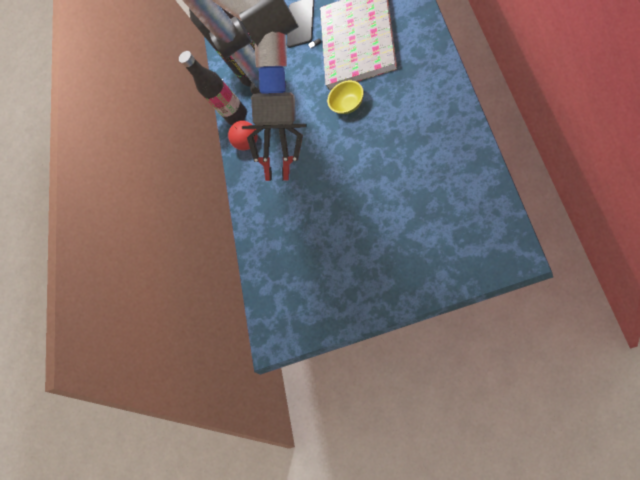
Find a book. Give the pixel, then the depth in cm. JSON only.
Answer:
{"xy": [357, 40], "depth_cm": 145.4}

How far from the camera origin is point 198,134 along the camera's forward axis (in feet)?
6.909

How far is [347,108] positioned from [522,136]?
0.879 metres

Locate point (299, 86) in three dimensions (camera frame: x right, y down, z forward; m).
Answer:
(-0.050, -0.374, 1.498)

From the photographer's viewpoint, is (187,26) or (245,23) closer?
(245,23)

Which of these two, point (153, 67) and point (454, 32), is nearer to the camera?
point (153, 67)

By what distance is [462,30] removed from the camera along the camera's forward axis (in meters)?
2.305

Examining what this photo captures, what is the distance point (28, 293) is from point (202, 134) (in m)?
1.161

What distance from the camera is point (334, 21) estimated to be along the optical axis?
1508 mm

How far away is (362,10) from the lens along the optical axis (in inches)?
58.49

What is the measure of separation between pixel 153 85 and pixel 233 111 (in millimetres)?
546

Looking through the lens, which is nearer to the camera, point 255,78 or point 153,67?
point 255,78

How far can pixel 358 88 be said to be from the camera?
4.593 feet

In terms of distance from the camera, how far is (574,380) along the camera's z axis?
1.692m

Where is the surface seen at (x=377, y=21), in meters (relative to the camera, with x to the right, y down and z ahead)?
(0.136, -0.517, 1.453)

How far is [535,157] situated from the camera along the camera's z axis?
1993 mm

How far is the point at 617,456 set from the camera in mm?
1584

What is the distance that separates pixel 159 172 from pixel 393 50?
743mm

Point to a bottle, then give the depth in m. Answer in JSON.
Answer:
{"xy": [214, 90], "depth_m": 1.416}
